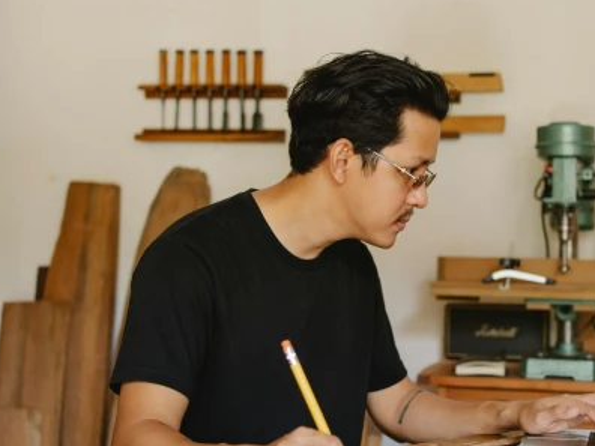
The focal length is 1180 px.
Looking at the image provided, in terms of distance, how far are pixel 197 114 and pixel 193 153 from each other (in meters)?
0.14

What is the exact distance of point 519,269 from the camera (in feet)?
11.9

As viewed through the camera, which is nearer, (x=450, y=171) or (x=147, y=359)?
(x=147, y=359)

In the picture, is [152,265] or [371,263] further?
[371,263]

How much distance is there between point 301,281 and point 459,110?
2019 mm

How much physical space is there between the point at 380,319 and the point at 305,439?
85 cm

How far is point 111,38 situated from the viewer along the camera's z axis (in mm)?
4451

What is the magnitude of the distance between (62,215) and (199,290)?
2.59m

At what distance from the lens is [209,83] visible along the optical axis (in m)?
4.27

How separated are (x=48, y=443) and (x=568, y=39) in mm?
2196

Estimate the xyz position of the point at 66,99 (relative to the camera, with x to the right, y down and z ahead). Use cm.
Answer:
(-86, -46, 449)

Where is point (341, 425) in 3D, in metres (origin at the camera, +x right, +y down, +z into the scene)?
(0.08, 0.37, 2.18)

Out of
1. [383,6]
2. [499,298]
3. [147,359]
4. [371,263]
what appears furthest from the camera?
[383,6]

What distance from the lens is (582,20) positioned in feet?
12.9

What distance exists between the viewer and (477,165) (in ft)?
13.2

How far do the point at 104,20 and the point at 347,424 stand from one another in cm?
266

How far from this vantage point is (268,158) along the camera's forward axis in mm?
4252

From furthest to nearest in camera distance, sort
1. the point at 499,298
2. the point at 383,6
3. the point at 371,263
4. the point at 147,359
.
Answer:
the point at 383,6
the point at 499,298
the point at 371,263
the point at 147,359

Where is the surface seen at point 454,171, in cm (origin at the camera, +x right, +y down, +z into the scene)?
(54, -18, 405)

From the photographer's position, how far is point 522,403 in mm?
2139

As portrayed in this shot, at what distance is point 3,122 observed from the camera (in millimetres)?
4553

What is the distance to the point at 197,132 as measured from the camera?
4267 millimetres

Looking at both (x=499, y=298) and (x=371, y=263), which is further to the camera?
(x=499, y=298)
